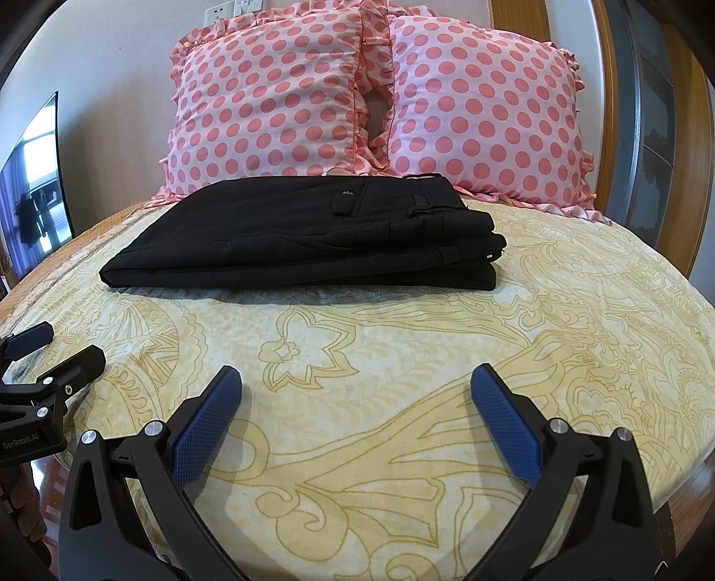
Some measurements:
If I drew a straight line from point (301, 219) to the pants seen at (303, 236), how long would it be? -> 6.3 centimeters
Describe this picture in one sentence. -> A gripper with blue pads faces a folded black garment on a bed with a yellow patterned cover and two pink polka-dot pillows.
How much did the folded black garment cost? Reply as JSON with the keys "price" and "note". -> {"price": null, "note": "The photo does not show what the garment cost."}
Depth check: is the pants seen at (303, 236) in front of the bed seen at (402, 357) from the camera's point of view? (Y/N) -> N
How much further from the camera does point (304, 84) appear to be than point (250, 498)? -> 30.1 centimeters
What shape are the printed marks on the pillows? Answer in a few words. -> Round dots
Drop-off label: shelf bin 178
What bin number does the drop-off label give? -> The label gives bin number 178.
